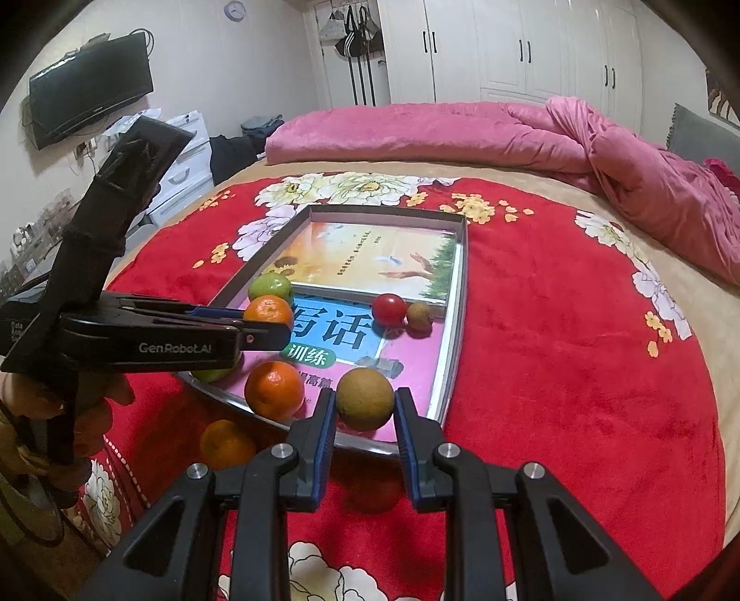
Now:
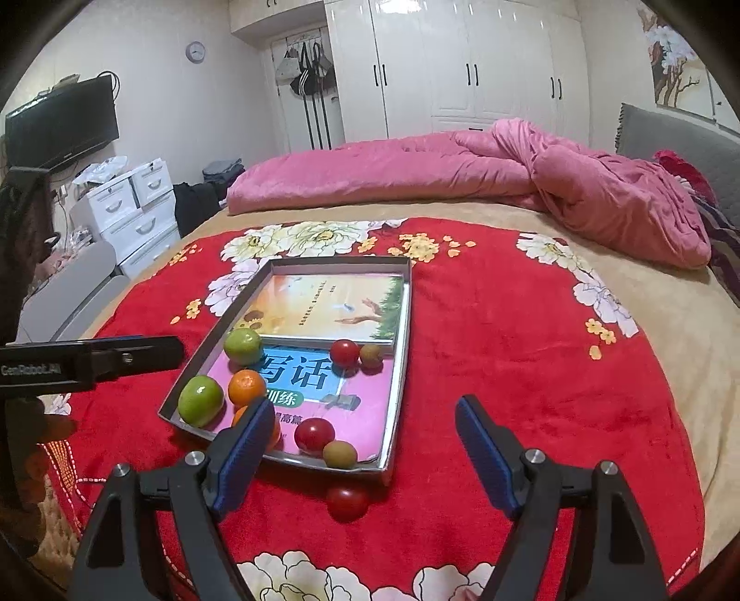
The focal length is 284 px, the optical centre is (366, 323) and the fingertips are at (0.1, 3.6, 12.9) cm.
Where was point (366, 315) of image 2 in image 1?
[415, 271]
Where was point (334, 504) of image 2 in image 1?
[359, 492]
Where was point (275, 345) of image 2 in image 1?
[308, 295]
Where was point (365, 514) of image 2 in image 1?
[394, 508]
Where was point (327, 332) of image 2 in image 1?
[369, 285]
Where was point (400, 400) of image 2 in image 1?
[455, 371]
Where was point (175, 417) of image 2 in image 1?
[184, 371]
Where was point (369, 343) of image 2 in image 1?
[418, 301]
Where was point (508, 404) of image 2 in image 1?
[565, 392]
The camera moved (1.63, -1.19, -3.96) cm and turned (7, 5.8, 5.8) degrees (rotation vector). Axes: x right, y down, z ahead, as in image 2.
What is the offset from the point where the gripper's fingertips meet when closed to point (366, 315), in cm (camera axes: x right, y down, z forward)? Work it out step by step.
In image 1: (415, 271)
Lens distortion: small
Without the rotation = (415, 271) rotated by (-7, -5.8, -5.8) degrees = (382, 303)
Disparity in x = 382 - 366 = 16 px
Pixels from centre = 382 - 366 = 16 px
Depth = (focal length * move right - pixels from centre * move ahead) / disparity = (284 * 1.63 - 16 * (-3.96)) / 16 = (462.92 - (-63.36)) / 16 = 526.28 / 16 = 32.9 cm
Right of the camera = (x - centre x) * depth / focal length = (366 - 366) * 32.9 / 284 = 0.0 cm
Down from the camera = (y - centre y) * depth / focal length = (315 - 323) * 32.9 / 284 = -0.9 cm
Offset = (right, down, depth) - fingertips = (0.0, -0.9, 32.9) - (0.1, 3.6, 12.9) = (-0.1, -4.5, 20.0) cm
Is that point where the fingertips would close? no
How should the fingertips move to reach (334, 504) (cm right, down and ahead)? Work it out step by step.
In image 1: (359, 492)
Lens distortion: too large to triangulate
Estimated depth: about 17.5 cm
Right of the camera: about -2.3 cm
Down from the camera: about 13.2 cm
Offset = (right, down, depth) - fingertips = (-2.3, 13.2, 17.5) - (0.1, 3.6, 12.9) = (-2.4, 9.6, 4.6) cm
Is that point where the fingertips would close? no
